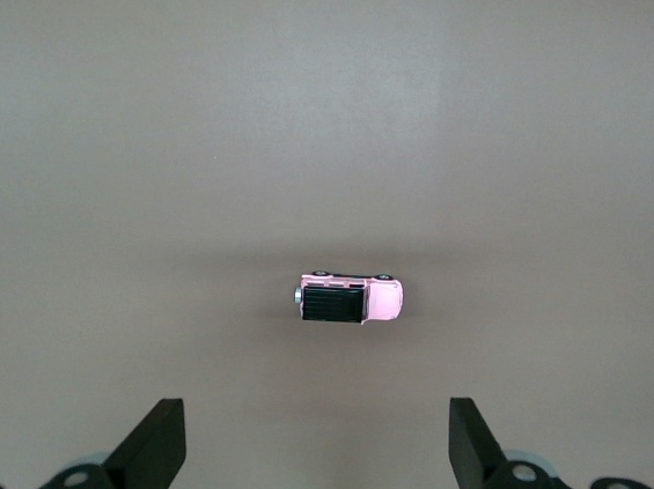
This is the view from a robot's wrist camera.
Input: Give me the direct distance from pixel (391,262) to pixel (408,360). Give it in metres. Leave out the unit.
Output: 0.134
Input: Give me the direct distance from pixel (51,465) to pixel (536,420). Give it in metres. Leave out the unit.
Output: 0.671
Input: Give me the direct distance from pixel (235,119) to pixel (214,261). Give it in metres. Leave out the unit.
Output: 0.177
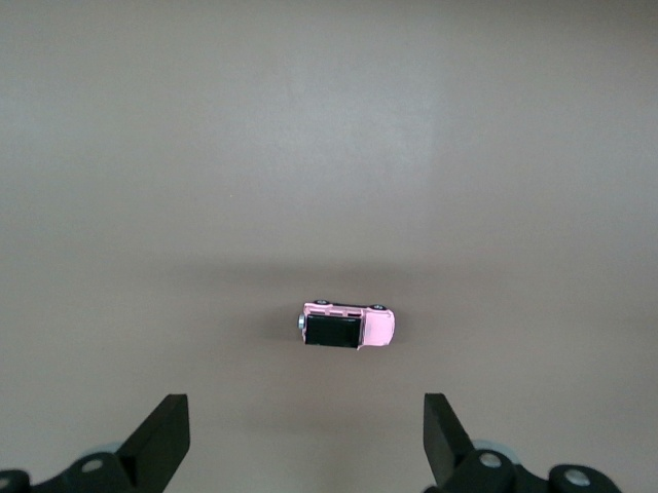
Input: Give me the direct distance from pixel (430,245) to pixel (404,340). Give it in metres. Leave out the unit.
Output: 0.141
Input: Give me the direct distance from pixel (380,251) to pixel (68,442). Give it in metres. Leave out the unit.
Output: 0.551
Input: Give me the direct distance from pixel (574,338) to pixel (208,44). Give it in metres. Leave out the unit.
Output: 0.646
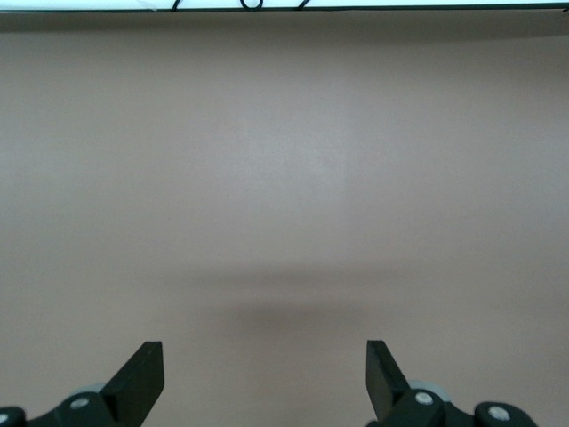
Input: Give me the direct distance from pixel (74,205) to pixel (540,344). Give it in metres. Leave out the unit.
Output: 0.880
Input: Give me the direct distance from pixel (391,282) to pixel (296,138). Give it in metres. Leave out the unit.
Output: 0.307
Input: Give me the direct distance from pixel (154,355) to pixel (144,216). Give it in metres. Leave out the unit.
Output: 0.524
